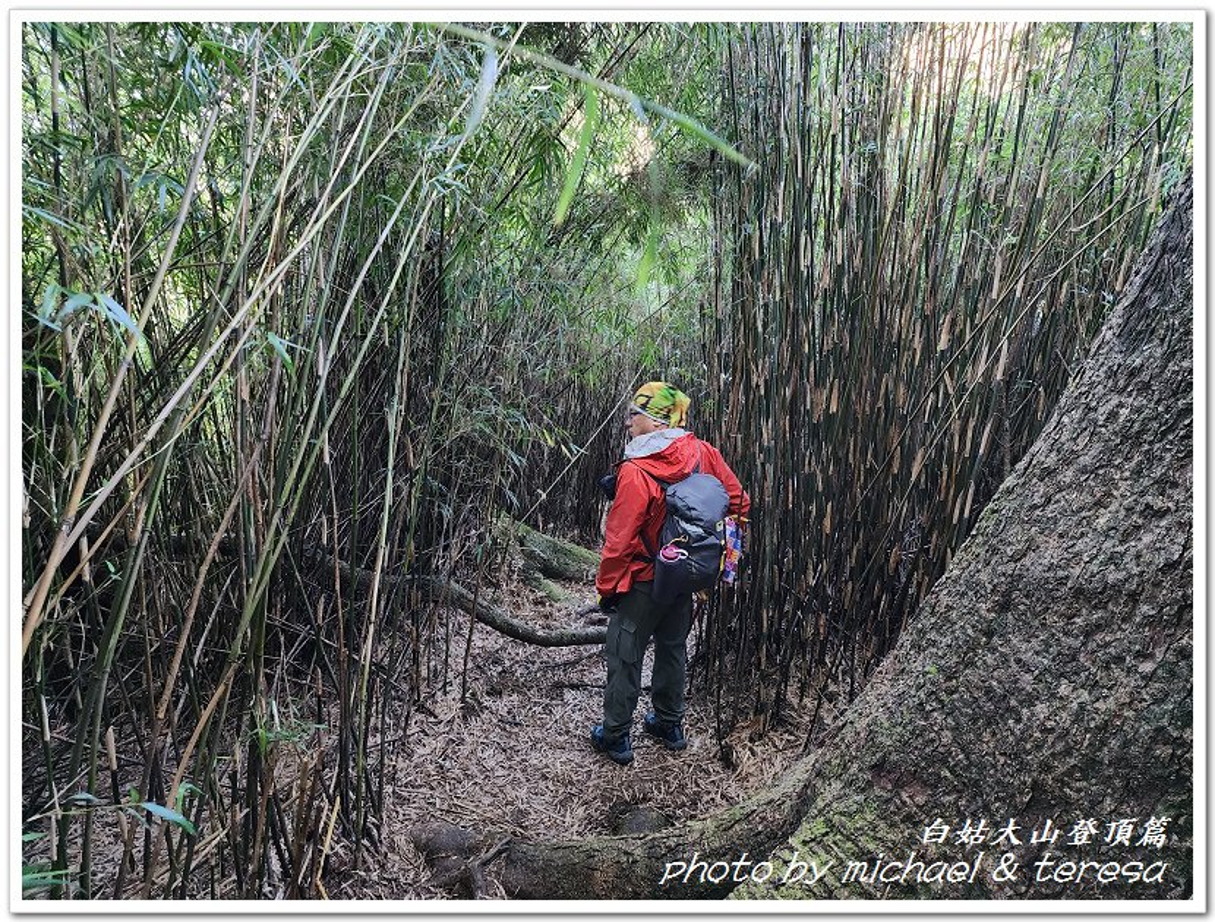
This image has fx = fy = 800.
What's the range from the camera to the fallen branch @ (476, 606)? 4.03 meters
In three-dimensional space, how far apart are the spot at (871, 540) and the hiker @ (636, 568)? 0.97 meters
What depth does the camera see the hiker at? 3.31 meters
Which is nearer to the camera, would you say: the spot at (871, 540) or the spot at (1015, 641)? the spot at (1015, 641)
